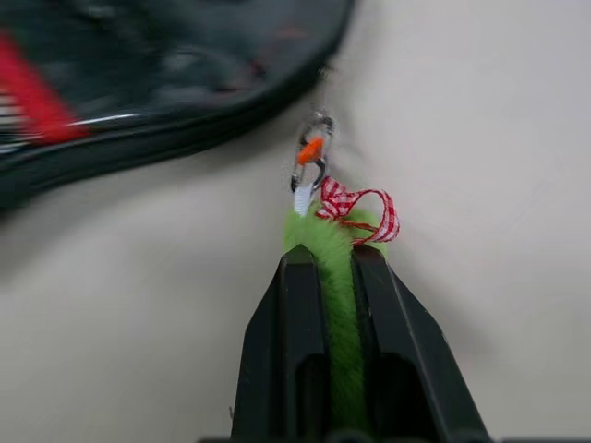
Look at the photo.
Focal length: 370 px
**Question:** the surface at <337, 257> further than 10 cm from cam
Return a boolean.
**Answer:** False

